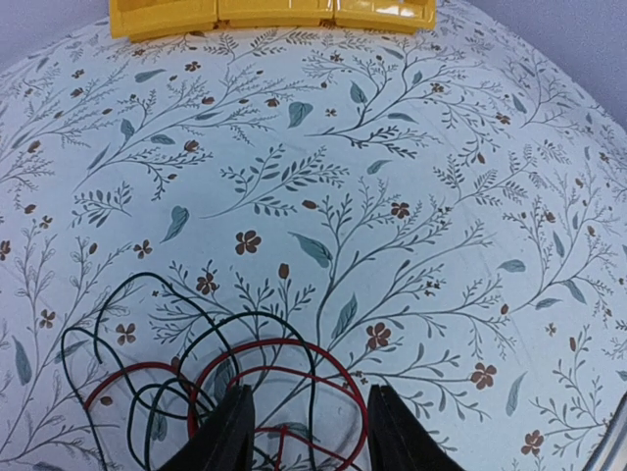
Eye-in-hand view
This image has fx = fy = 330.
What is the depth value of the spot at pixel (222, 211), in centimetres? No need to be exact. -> It's roughly 21 centimetres from the lens.
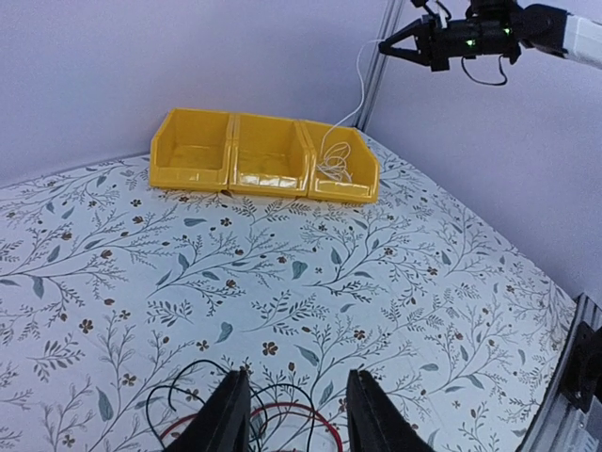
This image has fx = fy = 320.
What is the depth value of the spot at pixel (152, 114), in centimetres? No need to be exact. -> It's roughly 54 centimetres from the lens.
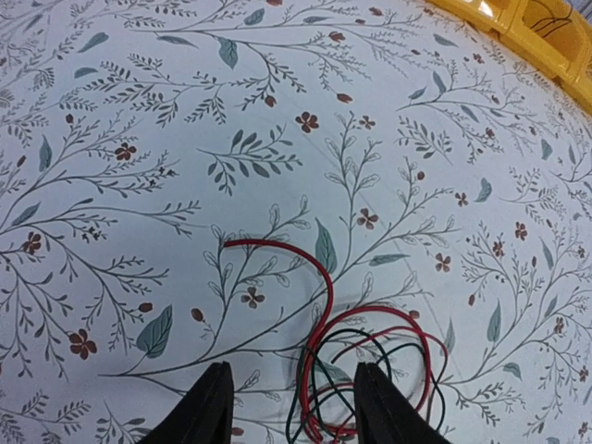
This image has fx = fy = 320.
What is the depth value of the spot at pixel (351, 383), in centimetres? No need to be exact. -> It's roughly 16 centimetres from the lens.
